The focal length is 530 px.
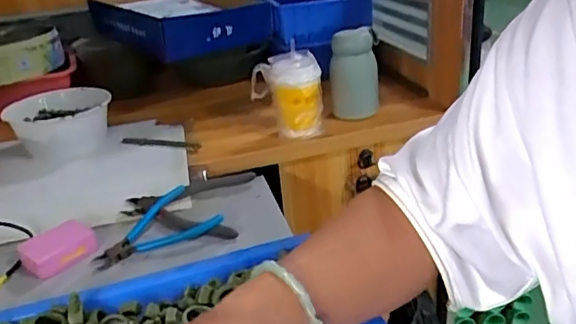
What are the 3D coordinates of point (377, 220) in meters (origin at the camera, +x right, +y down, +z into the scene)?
(0.065, 0.043, 0.386)

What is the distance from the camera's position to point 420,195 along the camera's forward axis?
369 millimetres

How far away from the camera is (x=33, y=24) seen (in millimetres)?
1262

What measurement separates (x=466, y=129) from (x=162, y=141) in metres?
0.642

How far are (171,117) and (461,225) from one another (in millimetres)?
774

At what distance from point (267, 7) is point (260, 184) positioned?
1.427 feet

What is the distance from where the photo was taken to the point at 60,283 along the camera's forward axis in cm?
59.5

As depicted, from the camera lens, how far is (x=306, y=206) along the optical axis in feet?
2.948

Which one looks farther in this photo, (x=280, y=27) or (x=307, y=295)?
(x=280, y=27)

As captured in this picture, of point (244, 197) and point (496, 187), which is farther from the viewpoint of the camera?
point (244, 197)

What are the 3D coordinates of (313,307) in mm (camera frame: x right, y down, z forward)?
(15, 84, 307)

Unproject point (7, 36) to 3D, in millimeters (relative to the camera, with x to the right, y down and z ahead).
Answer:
(-693, -311, 1306)

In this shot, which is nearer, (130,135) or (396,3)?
(130,135)

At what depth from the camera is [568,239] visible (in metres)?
0.297

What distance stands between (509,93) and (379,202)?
13.8 cm

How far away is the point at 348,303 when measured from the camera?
13.26 inches

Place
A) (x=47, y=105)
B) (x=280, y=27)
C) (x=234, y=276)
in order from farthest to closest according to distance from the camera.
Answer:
(x=280, y=27), (x=47, y=105), (x=234, y=276)

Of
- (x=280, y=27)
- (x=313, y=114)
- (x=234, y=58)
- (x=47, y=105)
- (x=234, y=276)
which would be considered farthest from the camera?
(x=234, y=58)

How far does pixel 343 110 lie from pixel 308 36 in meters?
0.228

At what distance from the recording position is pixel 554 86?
274mm

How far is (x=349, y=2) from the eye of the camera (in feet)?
3.449

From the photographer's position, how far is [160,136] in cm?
89.9

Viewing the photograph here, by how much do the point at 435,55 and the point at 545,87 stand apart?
0.663 m
